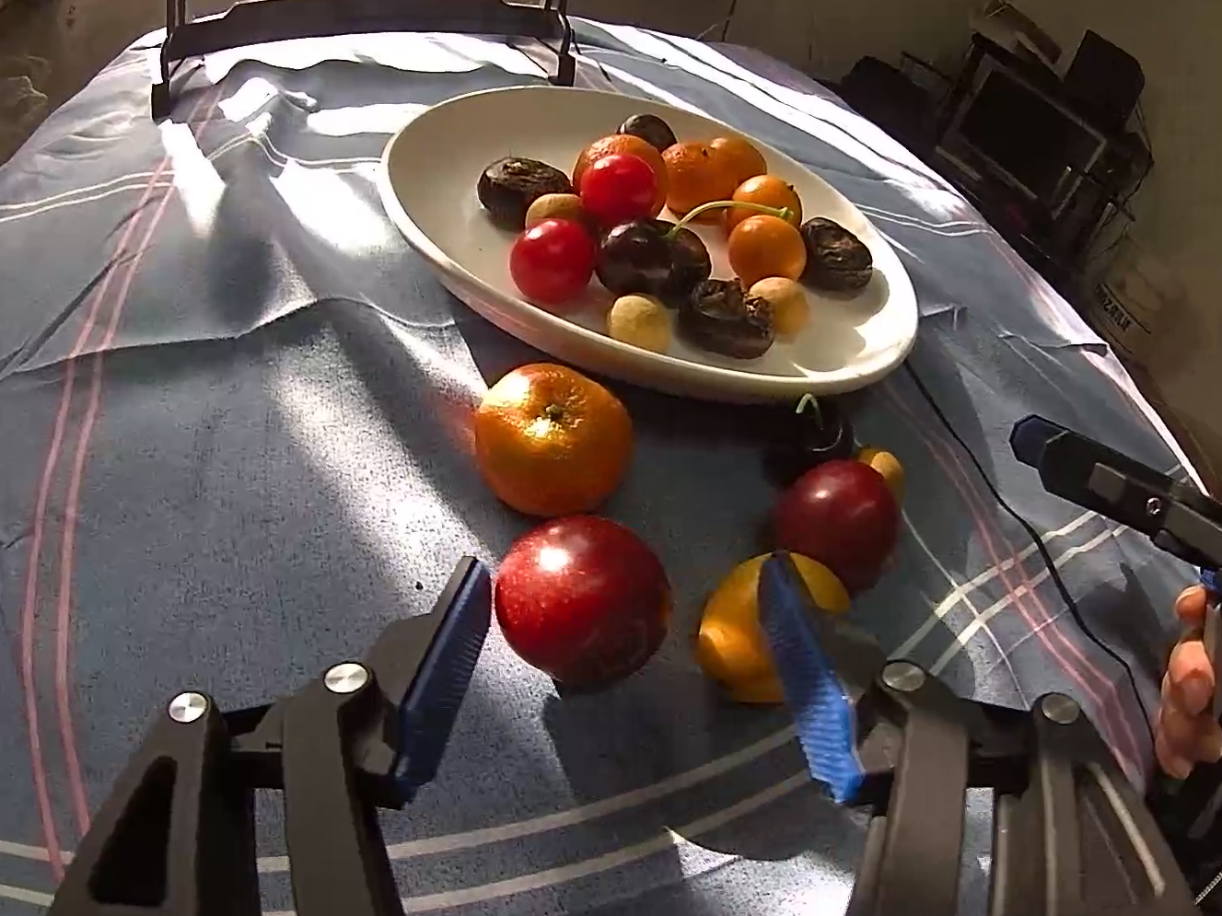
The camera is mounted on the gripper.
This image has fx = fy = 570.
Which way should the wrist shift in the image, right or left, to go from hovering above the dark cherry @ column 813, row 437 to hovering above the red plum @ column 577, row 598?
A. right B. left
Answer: B
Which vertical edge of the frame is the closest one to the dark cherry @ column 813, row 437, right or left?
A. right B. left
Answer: A
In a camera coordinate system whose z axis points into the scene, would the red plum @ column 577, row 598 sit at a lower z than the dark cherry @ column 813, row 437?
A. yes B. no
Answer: A
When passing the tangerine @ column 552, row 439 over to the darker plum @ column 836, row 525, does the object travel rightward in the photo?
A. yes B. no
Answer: A
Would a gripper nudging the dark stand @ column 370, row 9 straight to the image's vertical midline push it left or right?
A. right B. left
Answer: A
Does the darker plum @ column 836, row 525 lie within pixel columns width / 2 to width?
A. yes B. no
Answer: A
